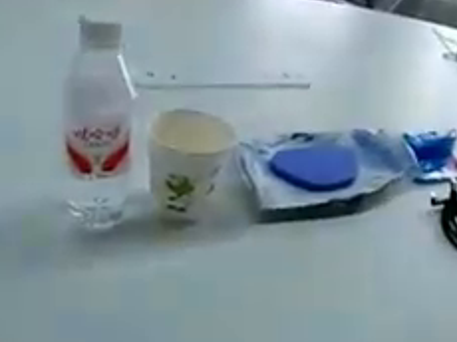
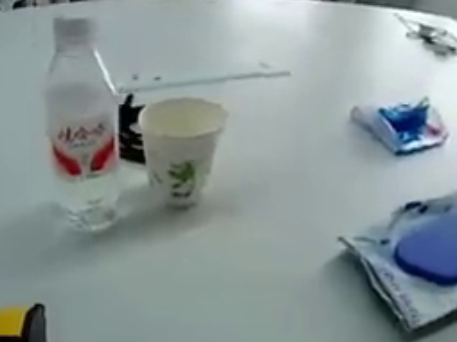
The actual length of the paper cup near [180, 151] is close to 91 mm.
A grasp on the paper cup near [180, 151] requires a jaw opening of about 61 mm.
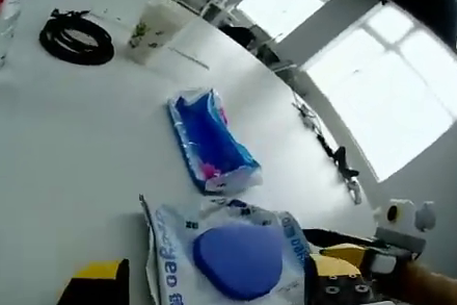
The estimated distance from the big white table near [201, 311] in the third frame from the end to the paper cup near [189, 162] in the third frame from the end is 116 mm.
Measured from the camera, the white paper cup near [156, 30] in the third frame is 252 mm away.
